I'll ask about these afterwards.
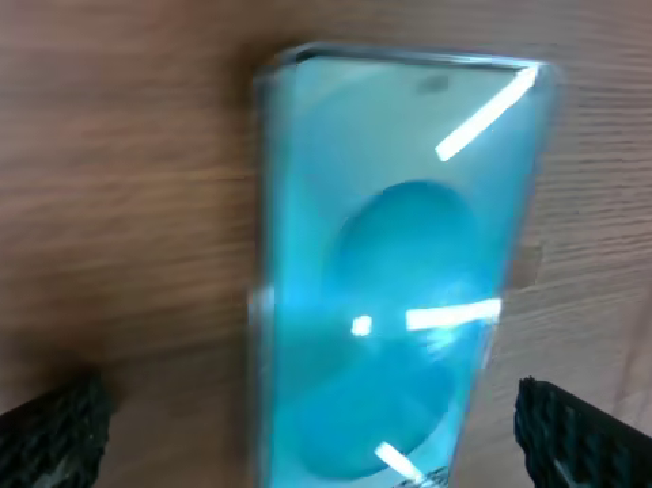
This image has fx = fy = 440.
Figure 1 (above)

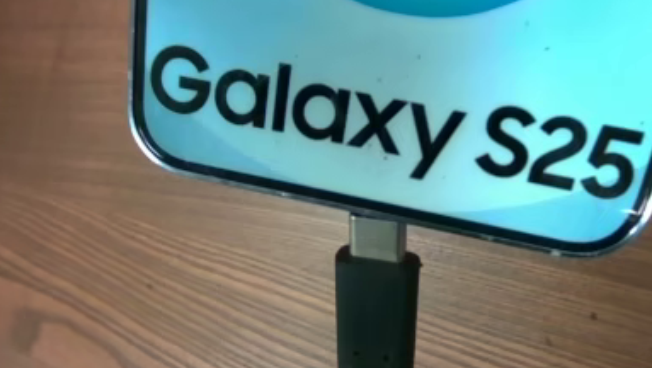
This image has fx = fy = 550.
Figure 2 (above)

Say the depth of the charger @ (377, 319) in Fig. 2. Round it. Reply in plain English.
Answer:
About 8 cm from the camera.
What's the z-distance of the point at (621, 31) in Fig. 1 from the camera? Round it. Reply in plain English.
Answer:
12 cm, roughly.
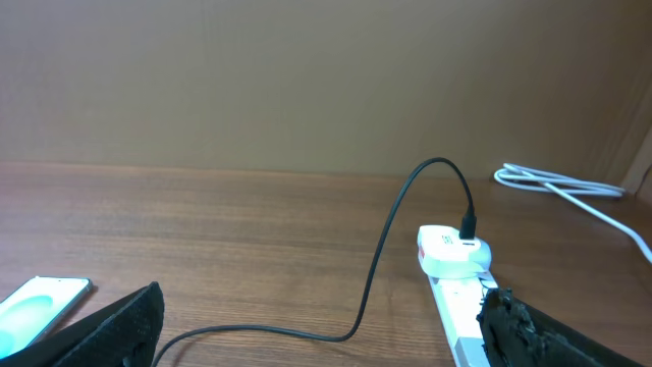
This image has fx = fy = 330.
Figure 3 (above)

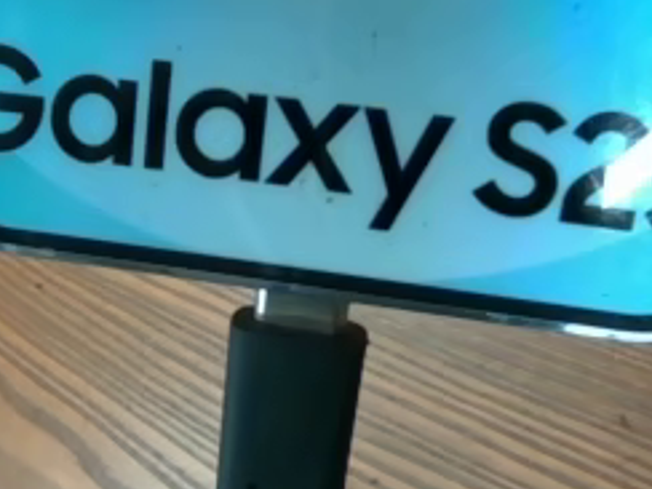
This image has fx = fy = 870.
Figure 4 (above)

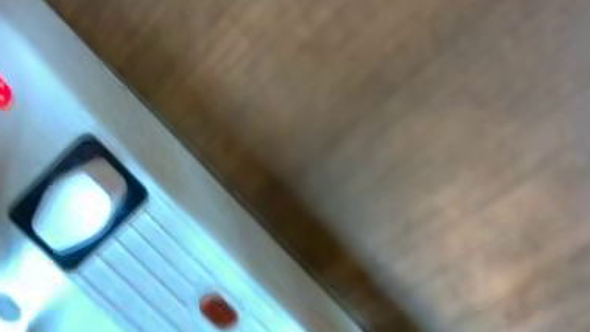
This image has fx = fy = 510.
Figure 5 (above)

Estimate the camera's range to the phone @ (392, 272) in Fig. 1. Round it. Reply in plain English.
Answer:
11 cm.
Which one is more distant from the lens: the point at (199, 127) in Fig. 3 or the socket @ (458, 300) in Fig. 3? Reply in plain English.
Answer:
That's the point at (199, 127) in Fig. 3.
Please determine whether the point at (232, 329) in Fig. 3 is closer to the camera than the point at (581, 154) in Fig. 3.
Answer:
yep
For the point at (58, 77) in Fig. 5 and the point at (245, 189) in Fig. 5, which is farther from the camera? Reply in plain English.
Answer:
The point at (245, 189) in Fig. 5 sits farther back.
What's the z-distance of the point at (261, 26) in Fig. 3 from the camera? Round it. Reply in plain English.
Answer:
It's roughly 54 cm from the lens.
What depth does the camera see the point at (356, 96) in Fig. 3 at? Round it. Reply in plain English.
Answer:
Close to 59 cm.
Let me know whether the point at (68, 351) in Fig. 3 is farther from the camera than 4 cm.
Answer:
yep
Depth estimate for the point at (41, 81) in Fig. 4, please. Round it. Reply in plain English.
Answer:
Around 7 cm.
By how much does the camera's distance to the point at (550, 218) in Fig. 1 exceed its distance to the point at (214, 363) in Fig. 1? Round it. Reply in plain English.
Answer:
Something like 3 cm.
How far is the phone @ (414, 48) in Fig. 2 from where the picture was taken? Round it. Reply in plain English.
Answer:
Estimated at 7 cm.
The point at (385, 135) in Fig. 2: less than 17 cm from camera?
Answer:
yep
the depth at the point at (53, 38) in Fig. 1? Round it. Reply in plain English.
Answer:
The depth is 7 cm.
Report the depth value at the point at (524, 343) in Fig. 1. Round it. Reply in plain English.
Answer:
I'd estimate 16 cm.
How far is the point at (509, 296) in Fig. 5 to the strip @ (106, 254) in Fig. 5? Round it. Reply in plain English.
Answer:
Looks like 8 cm.
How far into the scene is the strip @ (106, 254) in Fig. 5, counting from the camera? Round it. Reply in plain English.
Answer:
9 cm, roughly.
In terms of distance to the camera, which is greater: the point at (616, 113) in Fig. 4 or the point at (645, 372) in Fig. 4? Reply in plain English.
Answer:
I think the point at (645, 372) in Fig. 4.
